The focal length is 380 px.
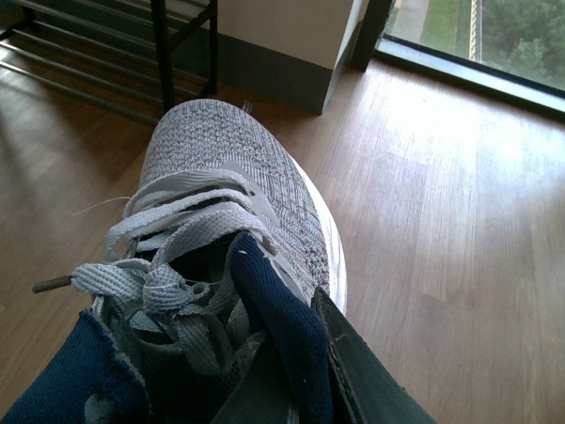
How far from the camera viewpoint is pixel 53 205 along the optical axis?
2.253 ft

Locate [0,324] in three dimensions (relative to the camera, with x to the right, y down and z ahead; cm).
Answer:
(-42.6, 17.1, 55.2)

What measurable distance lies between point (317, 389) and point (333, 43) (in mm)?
865

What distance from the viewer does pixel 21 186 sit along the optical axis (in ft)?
2.307

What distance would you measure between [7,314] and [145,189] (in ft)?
1.936

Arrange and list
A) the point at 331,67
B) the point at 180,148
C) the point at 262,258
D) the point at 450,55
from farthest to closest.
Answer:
the point at 450,55 > the point at 331,67 > the point at 180,148 > the point at 262,258

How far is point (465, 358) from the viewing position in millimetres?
619

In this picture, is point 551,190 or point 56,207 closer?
point 56,207

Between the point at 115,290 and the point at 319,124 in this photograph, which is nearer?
the point at 115,290

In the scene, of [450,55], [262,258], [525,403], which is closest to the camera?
[262,258]

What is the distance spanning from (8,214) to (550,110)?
138.2 centimetres

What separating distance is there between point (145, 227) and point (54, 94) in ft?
3.130

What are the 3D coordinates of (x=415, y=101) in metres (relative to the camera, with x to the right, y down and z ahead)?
(0.384, -0.320, 1.084)

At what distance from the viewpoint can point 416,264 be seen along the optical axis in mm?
721

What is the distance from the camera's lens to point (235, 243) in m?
0.083

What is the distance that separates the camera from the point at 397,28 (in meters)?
1.183

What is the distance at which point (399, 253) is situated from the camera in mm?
729

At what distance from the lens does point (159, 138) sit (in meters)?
0.199

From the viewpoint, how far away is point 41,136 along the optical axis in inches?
30.93

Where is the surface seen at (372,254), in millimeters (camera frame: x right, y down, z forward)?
(172, 81, 717)

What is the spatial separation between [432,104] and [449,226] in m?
0.454

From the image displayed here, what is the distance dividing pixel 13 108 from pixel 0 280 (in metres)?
0.443

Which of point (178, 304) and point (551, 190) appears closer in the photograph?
point (178, 304)
